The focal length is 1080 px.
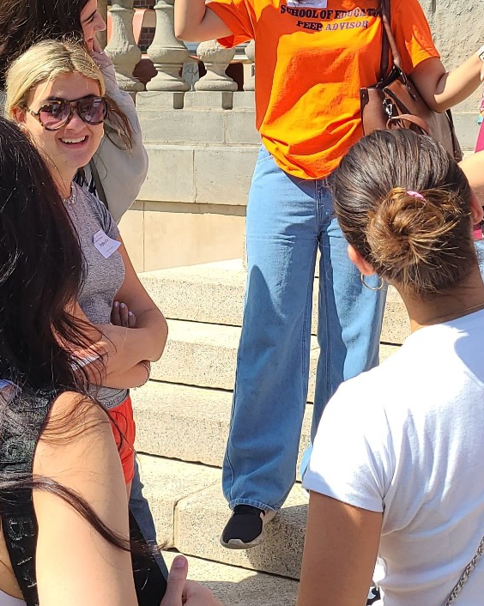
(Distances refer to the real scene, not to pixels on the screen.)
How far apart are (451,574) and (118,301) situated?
4.62ft

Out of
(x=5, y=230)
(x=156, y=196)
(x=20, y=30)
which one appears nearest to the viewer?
(x=5, y=230)

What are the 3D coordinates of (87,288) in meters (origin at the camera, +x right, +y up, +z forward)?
(-0.37, 0.03, 2.62)

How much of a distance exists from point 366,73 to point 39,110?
3.96ft

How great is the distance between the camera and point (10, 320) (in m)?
1.35

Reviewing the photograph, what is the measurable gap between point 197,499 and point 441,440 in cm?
242

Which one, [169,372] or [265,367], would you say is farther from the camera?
[169,372]

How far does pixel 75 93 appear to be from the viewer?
261 centimetres

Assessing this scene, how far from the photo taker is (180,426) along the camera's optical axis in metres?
4.38

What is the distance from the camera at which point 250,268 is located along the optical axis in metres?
3.50

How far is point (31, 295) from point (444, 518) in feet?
2.17

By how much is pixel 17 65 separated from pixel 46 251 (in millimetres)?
1416

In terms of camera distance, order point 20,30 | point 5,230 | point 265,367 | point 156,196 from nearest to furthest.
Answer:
point 5,230, point 20,30, point 265,367, point 156,196

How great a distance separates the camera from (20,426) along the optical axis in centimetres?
125

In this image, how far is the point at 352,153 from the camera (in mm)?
1690

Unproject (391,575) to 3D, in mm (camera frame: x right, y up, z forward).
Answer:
(227, -413, 1636)

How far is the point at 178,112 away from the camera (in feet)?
22.6

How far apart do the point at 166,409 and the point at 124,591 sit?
3279 mm

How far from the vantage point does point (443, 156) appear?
162 cm

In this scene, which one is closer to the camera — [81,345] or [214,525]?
[81,345]

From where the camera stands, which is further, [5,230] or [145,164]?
[145,164]

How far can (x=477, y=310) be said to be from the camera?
5.29 ft

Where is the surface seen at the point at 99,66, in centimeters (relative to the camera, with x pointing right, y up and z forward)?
(-38, 63, 289)
